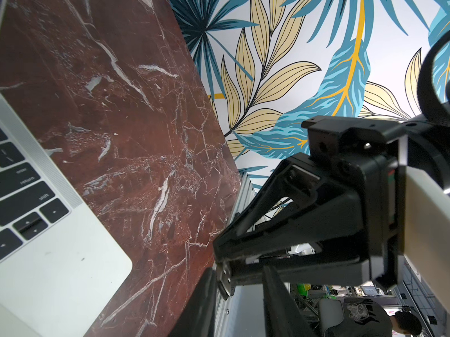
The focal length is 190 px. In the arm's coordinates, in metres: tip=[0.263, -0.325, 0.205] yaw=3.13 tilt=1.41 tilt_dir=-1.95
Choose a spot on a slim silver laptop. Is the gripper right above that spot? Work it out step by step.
Slim silver laptop: pixel (51, 266)
Going straight down, the gripper lands at: (37, 299)
Error right in the picture ≈ -0.003 m
Error up in the picture ≈ 0.023 m
Picture right, in the arm's axes = (cos(yaw), sin(yaw)) = (cos(3.13), sin(3.13)) = (-1.000, 0.012)
Picture up, in the arm's axes = (-sin(yaw), cos(yaw)) = (-0.012, -1.000)
Move = error right × picture right + error up × picture up = -0.003 × (-1.000, 0.012) + 0.023 × (-0.012, -1.000) = (0.003, -0.023) m
Target = tip + move = (0.263, -0.325) + (0.003, -0.023) = (0.266, -0.348) m
Distance to move = √(0.003² + (-0.023)²) = 0.023 m
Lined up (within 0.02 m)? 0.023 ≥ 0.02, so no
